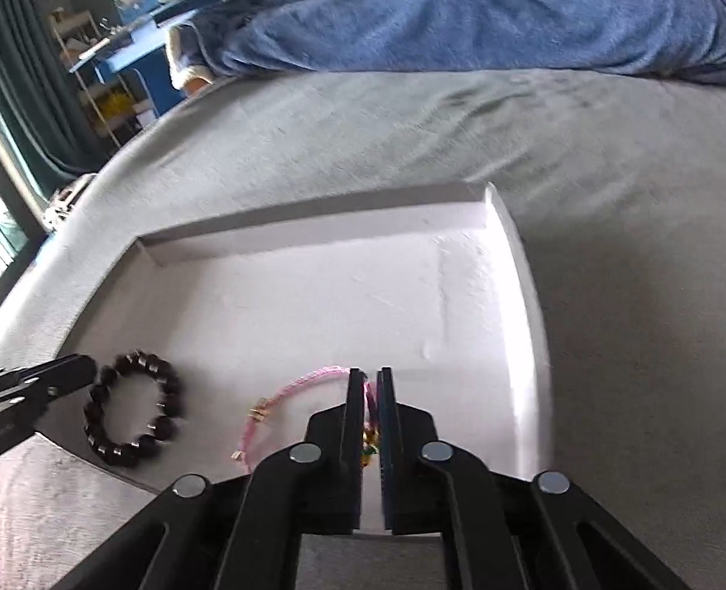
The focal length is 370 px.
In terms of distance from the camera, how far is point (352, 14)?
635 millimetres

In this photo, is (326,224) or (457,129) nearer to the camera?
(326,224)

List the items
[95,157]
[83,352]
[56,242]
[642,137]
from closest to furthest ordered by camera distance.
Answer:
[83,352] < [642,137] < [56,242] < [95,157]

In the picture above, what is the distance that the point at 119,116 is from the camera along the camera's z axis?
61.70 inches

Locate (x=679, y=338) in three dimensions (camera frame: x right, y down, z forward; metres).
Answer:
(0.174, 0.024, 0.147)

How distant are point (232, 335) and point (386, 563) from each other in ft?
0.526

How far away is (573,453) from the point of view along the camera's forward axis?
130 mm

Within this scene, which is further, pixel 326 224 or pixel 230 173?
pixel 230 173

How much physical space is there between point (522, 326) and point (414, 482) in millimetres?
101

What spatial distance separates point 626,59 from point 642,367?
2.140 ft

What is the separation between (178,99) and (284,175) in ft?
5.572

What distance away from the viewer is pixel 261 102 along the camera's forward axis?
24.06 inches

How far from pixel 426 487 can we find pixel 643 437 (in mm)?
126

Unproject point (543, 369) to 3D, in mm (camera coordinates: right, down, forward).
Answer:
(67, 28, 125)

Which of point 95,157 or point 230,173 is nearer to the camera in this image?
point 230,173

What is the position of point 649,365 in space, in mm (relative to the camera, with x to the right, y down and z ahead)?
(146, 37, 144)

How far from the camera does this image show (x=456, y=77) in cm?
53.5

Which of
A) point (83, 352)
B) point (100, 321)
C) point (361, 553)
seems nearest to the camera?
point (361, 553)

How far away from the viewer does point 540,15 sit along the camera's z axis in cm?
49.6

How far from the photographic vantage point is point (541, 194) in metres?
0.257

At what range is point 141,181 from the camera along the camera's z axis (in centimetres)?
46.8

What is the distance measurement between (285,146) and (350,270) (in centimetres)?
25.9

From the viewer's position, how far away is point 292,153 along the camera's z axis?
0.395 meters
